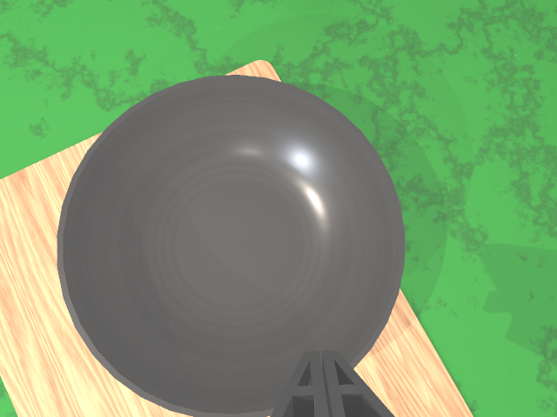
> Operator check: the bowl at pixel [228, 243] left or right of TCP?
Should be left.
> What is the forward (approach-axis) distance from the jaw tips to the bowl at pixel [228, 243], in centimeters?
About 13.0 cm, forward only.
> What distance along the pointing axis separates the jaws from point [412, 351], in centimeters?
10.0 cm ahead.
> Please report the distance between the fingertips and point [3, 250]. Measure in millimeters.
The fingertips are 219 mm from point [3, 250].
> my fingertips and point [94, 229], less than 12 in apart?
yes
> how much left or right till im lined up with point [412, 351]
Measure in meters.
Roughly 0.070 m right.
